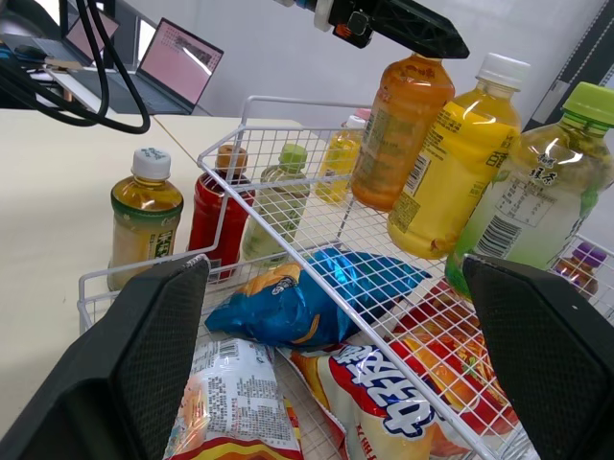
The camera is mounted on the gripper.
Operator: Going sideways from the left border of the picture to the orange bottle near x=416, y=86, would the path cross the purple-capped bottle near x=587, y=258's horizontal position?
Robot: no
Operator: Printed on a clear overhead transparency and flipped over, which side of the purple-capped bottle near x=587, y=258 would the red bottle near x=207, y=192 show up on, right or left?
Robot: right
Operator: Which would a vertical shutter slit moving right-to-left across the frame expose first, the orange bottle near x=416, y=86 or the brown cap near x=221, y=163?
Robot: the orange bottle
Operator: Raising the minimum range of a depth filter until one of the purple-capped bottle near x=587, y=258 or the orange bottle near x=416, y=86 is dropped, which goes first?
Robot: the orange bottle
